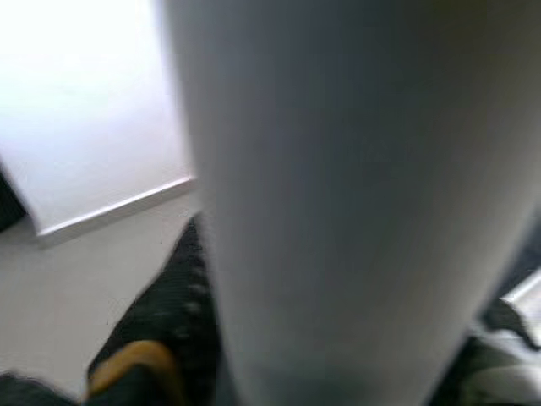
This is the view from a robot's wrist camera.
[request] Less than 0.02 m between the lens and point <253, 78>?
[reply] no
[request] Between point <390, 173> and point <530, 156>, what's the distance? [meters] Tell me briefly.
[reply] It's about 0.018 m.
[request] Range to point <390, 260>? [meters] Tell me briefly.
[reply] It's roughly 0.050 m from the lens.
[request] Please determine how far apart point <230, 71> and point <390, 260> are. [meters] Tell me briefly.
[reply] 0.035 m
[request] Give the depth of point <325, 38> relative to the camera. [meters] Tell me briefly.
[reply] Its depth is about 0.037 m.
[request] Please report the distance between the lens and point <517, 172>. [meters] Tell me briefly.
[reply] Point <517, 172> sits about 0.044 m away.
